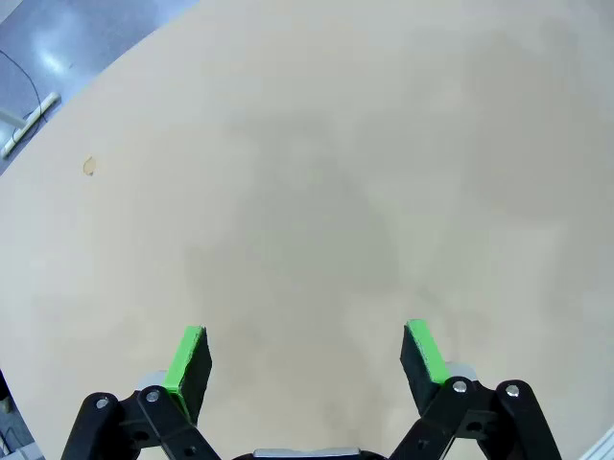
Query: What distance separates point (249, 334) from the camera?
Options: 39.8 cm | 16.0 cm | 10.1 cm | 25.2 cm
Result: 25.2 cm
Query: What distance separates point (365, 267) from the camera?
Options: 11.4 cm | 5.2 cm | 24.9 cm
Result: 24.9 cm
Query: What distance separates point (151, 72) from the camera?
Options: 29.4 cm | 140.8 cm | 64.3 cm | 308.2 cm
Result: 29.4 cm
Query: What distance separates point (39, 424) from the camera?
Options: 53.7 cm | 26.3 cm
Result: 26.3 cm
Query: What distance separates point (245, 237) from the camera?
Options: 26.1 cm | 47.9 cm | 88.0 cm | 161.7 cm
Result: 26.1 cm
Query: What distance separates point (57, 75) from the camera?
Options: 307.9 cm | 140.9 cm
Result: 140.9 cm
